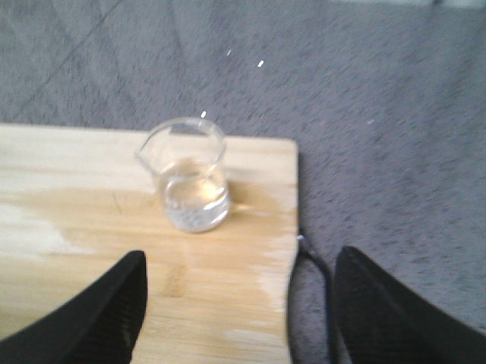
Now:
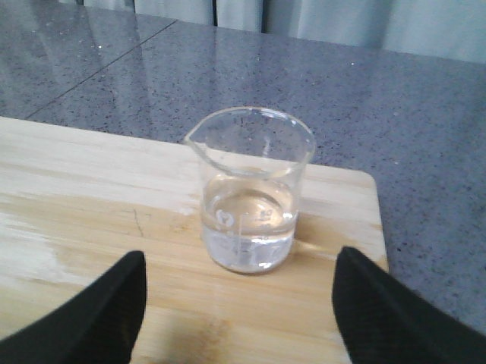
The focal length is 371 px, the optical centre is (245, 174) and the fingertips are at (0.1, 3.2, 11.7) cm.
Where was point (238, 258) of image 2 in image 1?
[188, 224]
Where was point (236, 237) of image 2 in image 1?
[183, 212]
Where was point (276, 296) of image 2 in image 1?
[217, 245]
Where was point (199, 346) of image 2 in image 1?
[166, 284]
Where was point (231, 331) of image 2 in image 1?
[187, 271]
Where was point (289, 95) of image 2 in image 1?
[238, 64]
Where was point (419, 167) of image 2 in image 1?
[340, 125]
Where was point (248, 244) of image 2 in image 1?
[193, 215]
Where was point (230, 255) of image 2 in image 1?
[182, 223]
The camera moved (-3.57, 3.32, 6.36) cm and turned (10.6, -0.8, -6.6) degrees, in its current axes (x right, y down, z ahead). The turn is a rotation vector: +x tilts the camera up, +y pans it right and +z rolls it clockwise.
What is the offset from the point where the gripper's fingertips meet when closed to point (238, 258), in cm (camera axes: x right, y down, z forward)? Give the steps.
In image 1: (188, 224)
Lens distortion: small
Corrected for the turn = (188, 224) rotated by (-10.6, 0.8, 6.6) degrees = (181, 289)
Shift in x = 181 - 238 = -57 px
Pixels from centre = 181 - 245 = -64 px
Depth = (focal length · move right - pixels from centre · move ahead) / shift = (371 · (-3.57) - (-64) · 6.36) / (-57) = (-1324.47 - (-407.04)) / (-57) = -917.43 / (-57) = 16.1 cm
Right of the camera = (x - centre x) · depth / focal length = (238 - 245) · 16.1 / 371 = -0.3 cm
Down from the camera = (y - centre y) · depth / focal length = (258 - 174) · 16.1 / 371 = 3.6 cm
From the fingertips = (right, down, depth) - fingertips = (-0.3, 3.6, 16.1) - (0.1, 3.2, 11.7) = (-0.4, 0.4, 4.4) cm
If I closed now, would that point be between the fingertips? no
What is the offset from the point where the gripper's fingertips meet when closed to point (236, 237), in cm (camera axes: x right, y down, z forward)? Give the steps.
In image 1: (183, 212)
Lens distortion: small
Corrected for the turn = (183, 212) rotated by (-10.6, 0.8, 6.6) degrees = (178, 276)
Shift in x = 178 - 236 = -58 px
Pixels from centre = 178 - 245 = -67 px
Depth = (focal length · move right - pixels from centre · move ahead) / shift = (371 · (-3.57) - (-67) · 6.36) / (-58) = (-1324.47 - (-426.12)) / (-58) = -898.35 / (-58) = 15.5 cm
Right of the camera = (x - centre x) · depth / focal length = (236 - 245) · 15.5 / 371 = -0.4 cm
Down from the camera = (y - centre y) · depth / focal length = (237 - 174) · 15.5 / 371 = 2.6 cm
From the fingertips = (right, down, depth) - fingertips = (-0.4, 2.6, 15.5) - (0.1, 3.2, 11.7) = (-0.5, -0.6, 3.8) cm
If I closed now, would that point be between the fingertips? no
